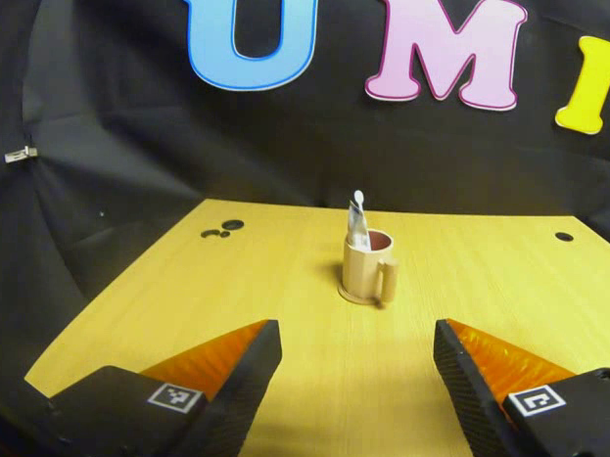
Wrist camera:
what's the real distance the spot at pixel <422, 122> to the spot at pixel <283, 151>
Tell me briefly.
Approximately 321 mm.
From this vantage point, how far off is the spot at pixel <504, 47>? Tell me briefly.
About 460 mm from the camera.
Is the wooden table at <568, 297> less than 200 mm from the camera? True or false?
False
